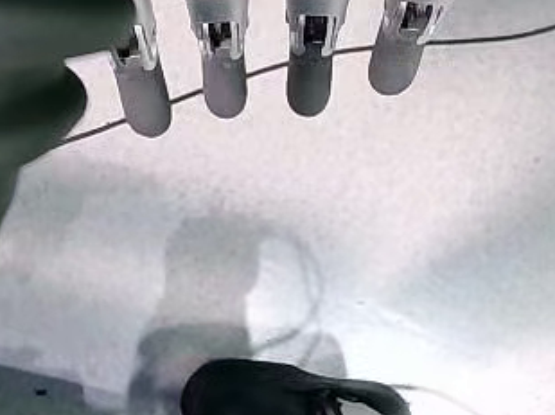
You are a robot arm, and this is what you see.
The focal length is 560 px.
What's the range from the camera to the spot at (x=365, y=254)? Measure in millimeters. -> 544 mm.
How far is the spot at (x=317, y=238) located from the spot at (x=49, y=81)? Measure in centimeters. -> They're about 49.3 cm apart.
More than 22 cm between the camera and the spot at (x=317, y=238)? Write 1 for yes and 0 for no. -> 1
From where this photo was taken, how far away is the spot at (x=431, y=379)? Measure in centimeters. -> Maybe 53.4 cm.
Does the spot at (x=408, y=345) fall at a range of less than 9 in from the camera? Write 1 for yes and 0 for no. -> 0
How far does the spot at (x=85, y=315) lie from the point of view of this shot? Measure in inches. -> Its depth is about 20.2 in.
